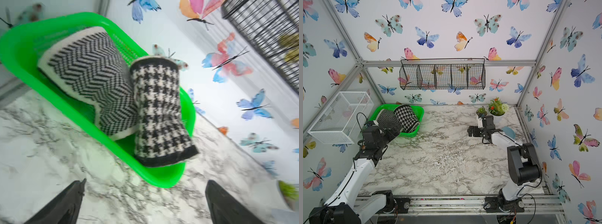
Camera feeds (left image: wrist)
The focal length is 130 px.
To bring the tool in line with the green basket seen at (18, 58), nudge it left.
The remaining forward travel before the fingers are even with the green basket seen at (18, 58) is 0.155 metres.
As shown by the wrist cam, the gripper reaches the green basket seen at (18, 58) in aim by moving up.
